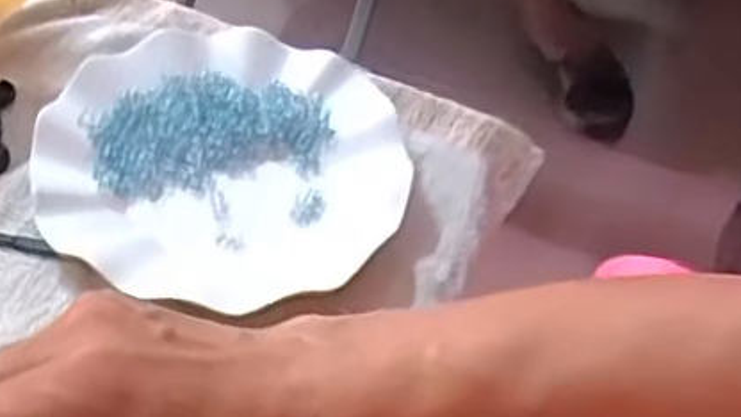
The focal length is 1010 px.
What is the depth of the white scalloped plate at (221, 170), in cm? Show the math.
Edges: (29, 170), (413, 170)
Physical size ≈ 19.6 cm
Size in the image = 413 − 29 = 384 px
Depth = focal length × physical size ÷ size in the image = 1010 × 19.6 ÷ 384 = 51.6 cm
